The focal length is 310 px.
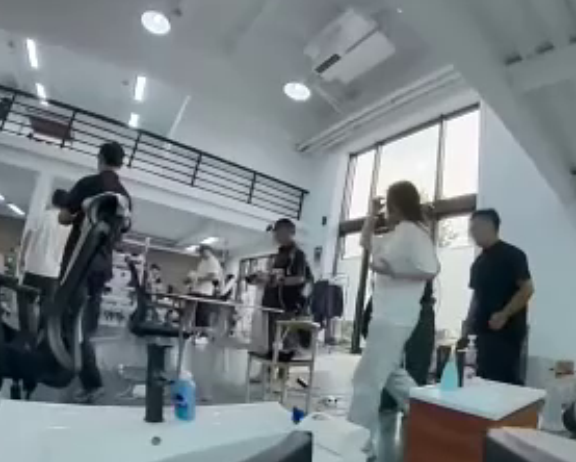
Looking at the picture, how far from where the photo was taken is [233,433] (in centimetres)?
66.3

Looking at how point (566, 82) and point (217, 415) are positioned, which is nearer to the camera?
point (217, 415)

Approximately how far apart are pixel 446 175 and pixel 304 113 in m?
4.082

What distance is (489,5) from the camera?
1.445 m

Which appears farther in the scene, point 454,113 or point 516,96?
point 454,113

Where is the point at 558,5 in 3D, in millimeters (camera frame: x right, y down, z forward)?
(1385, -1416, 1202)

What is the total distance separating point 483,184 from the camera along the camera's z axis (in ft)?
12.355

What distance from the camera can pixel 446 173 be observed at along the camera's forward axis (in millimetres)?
4785

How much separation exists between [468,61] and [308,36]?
16.257 feet

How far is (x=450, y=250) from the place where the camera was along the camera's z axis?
4.228 metres

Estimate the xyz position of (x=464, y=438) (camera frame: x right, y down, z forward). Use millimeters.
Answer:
(603, 768, 869)

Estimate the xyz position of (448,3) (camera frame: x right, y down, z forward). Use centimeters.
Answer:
(77.5, -132.7, 145.1)

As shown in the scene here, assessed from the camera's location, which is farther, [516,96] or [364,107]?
[364,107]

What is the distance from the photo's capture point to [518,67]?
66.94 inches

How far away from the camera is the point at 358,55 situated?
206.01 inches

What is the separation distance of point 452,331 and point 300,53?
5961mm

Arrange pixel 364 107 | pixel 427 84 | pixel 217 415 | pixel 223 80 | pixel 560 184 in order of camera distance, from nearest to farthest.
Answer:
1. pixel 217 415
2. pixel 560 184
3. pixel 427 84
4. pixel 364 107
5. pixel 223 80

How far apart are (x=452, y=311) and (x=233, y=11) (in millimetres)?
6427

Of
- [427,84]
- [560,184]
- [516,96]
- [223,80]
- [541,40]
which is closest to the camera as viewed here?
[541,40]

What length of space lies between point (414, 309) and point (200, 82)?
6.884 m

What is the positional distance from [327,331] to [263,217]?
9.316 ft

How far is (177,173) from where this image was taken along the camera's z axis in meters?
6.687

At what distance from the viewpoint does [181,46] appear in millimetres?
6510
